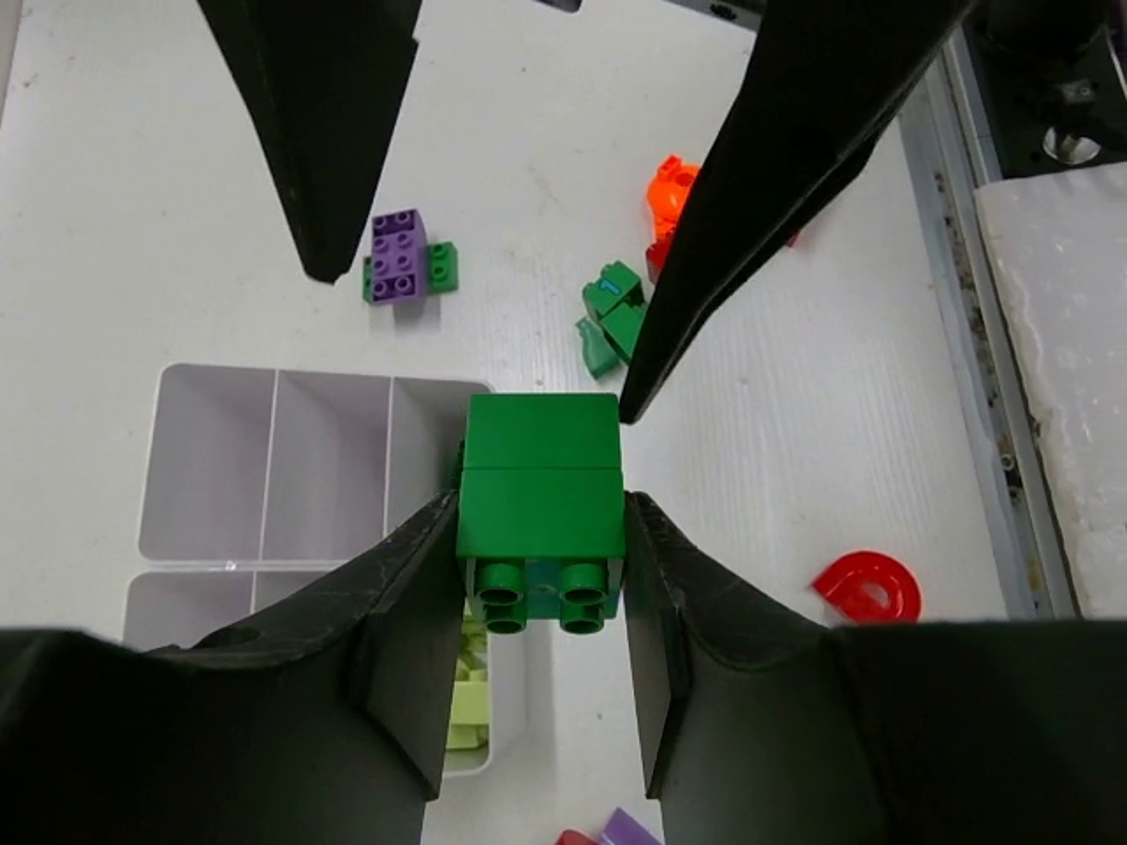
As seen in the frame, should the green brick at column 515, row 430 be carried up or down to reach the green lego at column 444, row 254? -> up
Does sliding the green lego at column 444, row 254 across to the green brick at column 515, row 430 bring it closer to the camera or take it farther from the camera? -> closer
